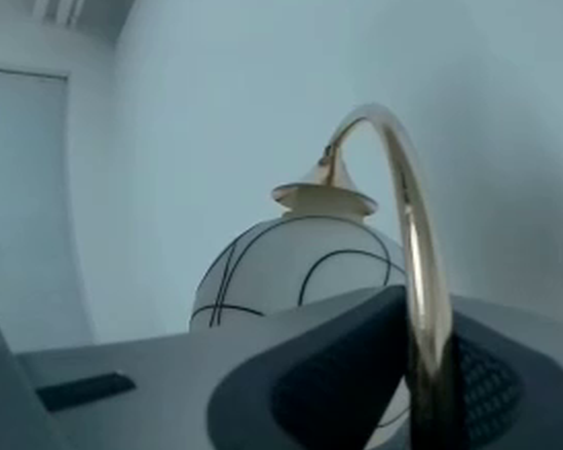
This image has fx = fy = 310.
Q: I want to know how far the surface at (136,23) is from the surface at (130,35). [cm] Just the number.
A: 11.6
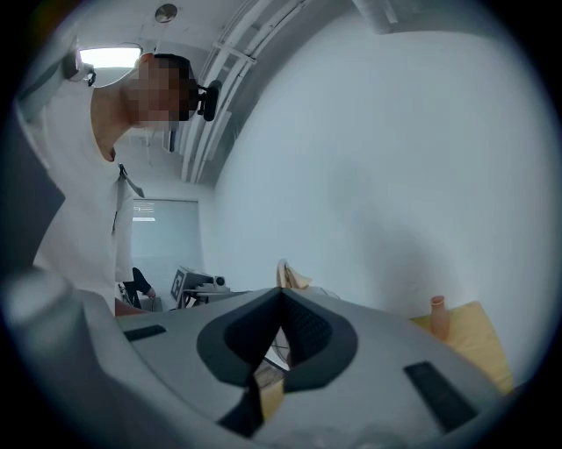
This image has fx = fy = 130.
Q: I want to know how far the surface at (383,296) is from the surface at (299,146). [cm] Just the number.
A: 86.9
